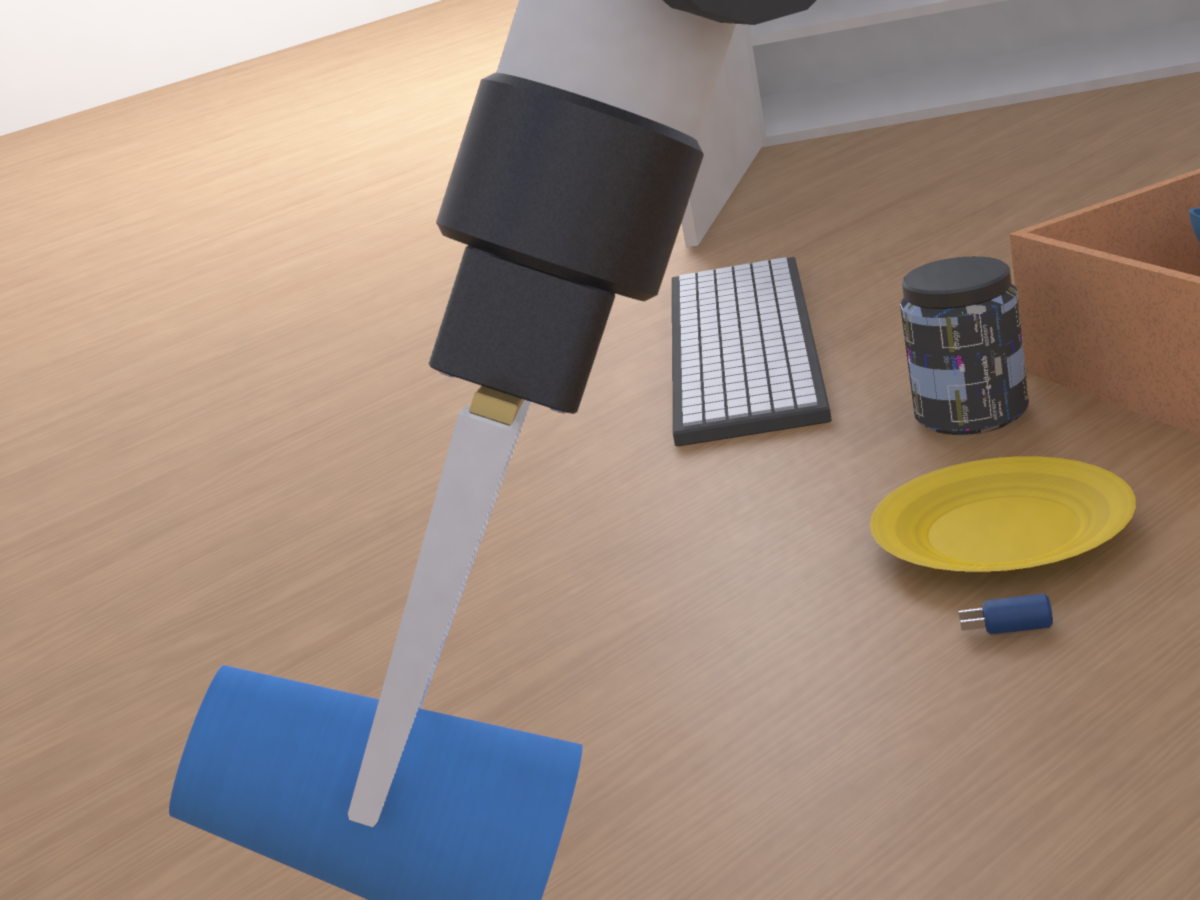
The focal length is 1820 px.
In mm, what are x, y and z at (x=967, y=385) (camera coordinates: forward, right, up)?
(1393, 281, 49)

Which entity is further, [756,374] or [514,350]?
[756,374]

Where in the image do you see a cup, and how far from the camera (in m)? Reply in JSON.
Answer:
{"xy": [433, 816], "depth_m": 0.527}

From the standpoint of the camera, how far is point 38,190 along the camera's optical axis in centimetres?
307.5

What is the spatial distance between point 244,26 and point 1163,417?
306.0cm

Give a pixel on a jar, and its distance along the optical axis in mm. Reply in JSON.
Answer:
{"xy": [964, 345], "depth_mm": 1380}

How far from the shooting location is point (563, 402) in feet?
1.682

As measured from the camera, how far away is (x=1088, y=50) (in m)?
2.514

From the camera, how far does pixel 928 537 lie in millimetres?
1256

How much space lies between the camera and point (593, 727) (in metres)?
1.113

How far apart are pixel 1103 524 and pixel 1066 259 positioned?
0.936ft

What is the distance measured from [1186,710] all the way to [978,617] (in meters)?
0.158

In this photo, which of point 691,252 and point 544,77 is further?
point 691,252

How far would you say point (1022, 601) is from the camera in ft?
3.675

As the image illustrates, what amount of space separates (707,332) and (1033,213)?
1.426ft

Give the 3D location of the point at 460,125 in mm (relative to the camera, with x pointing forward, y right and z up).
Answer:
(2915, -223, 519)

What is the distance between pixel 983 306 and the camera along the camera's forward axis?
1.373 metres

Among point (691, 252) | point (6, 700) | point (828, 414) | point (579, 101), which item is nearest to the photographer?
point (579, 101)

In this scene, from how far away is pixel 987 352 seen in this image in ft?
4.538
